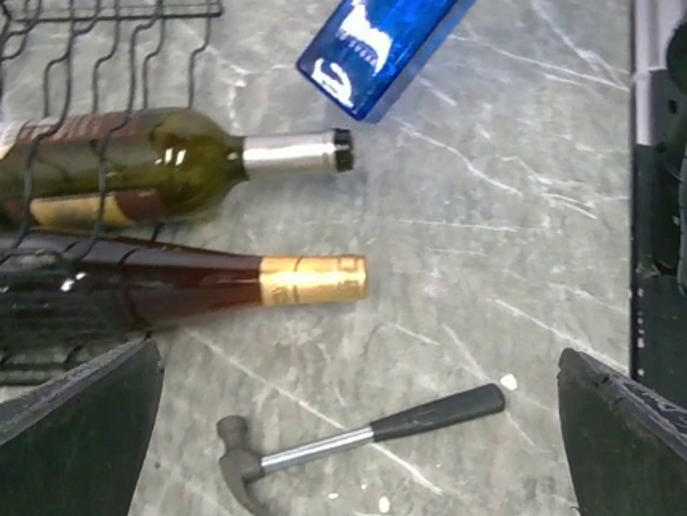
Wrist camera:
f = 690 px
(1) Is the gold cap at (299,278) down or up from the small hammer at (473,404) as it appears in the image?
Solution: up
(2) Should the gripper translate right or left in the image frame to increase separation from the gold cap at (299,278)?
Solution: right
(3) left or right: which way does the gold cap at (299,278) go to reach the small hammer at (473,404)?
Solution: right
